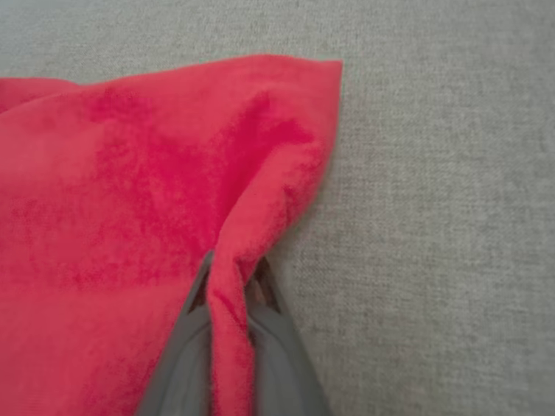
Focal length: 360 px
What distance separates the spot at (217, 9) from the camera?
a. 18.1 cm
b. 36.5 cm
a.
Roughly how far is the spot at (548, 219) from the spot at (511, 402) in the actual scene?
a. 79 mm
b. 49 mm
b.
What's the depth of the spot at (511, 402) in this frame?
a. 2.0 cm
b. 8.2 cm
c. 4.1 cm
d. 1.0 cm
b.
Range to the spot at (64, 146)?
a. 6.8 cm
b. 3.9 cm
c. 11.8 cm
c.
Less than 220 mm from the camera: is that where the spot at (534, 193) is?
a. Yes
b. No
a.
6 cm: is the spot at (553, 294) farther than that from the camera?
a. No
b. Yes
b.
